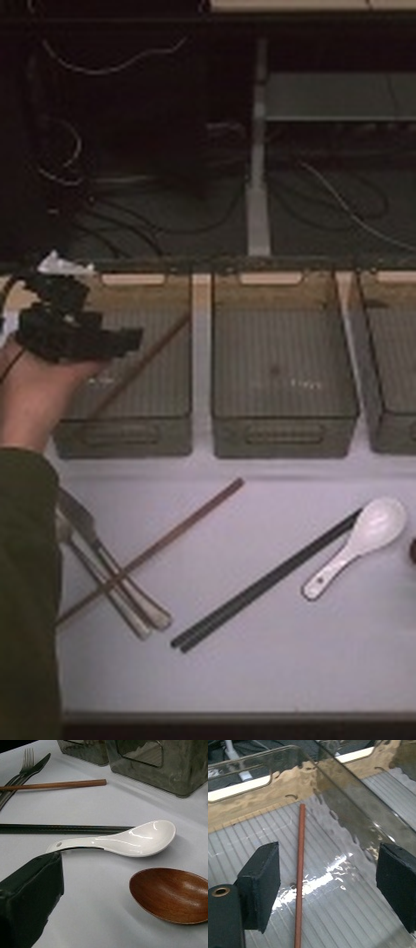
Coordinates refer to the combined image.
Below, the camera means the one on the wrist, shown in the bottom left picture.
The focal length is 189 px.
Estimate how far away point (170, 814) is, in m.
0.214
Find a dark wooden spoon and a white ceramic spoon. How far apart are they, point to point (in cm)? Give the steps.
Dark wooden spoon: at (173, 893), depth ≈ 13.6 cm
White ceramic spoon: at (135, 840), depth ≈ 17.8 cm
Offset across the image ≈ 4.8 cm
Depth offset = 17.8 − 13.6 = 4.2 cm
Distance = √(offset across the image² + depth offset²) = √(4.8² + 4.2²) = 6.4 cm
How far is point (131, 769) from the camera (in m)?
0.269
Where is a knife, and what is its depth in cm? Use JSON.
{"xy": [14, 782], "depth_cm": 32.9}
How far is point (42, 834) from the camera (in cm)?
22.2
